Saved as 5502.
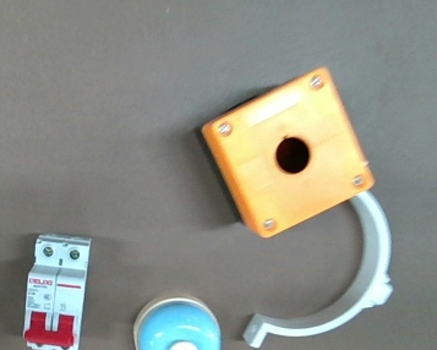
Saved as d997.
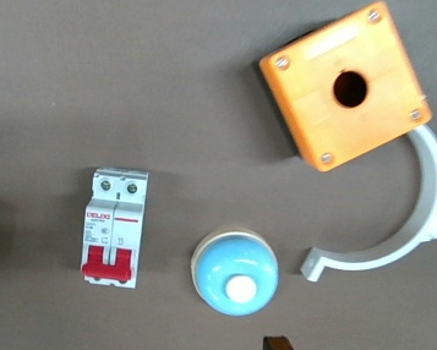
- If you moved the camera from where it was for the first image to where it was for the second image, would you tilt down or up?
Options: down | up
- down
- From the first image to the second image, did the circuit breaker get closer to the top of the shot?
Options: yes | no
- yes
